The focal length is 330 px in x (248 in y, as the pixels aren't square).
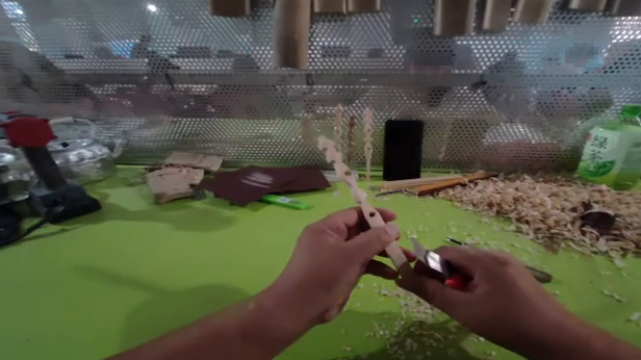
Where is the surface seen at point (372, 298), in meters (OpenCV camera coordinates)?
(0.058, 0.174, 0.364)

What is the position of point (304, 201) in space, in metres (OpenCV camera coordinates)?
(-0.028, 0.053, 0.606)

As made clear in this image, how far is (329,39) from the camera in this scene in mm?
5531

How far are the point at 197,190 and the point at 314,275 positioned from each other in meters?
0.486

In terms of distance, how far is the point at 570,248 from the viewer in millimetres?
435

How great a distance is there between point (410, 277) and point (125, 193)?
2.084 feet

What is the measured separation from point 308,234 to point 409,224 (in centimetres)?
27.8

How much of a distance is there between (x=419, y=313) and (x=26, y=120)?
64.3 centimetres

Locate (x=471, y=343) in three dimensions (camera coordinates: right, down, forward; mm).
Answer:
(141, 200, 299)

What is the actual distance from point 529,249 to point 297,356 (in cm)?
35.0

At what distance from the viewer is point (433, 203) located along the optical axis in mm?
587

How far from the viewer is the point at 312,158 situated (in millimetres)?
812

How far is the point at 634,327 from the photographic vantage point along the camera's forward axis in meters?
0.305

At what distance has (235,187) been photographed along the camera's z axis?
674 mm

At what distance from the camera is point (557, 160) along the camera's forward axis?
742mm

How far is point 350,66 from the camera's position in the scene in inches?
207.20

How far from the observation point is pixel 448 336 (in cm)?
31.0

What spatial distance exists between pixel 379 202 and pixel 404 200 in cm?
4.6
